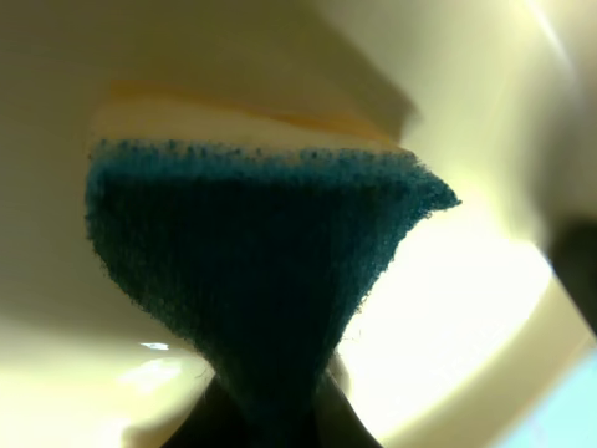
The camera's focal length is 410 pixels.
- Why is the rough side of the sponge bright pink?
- It isn't pink; it's dark teal.
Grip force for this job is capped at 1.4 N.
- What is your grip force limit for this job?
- 1.4 N.
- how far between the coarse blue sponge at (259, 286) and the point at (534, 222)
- 8.1 cm
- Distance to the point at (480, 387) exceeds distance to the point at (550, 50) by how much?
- 6.1 cm
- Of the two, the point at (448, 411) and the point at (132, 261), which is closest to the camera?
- the point at (132, 261)
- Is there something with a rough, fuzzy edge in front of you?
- Yes, there is.
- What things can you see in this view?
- A dark teal and yellow sponge, a pale shiny surface, and dark gripper parts at the edge.
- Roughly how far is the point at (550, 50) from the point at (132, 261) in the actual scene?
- 9.5 cm
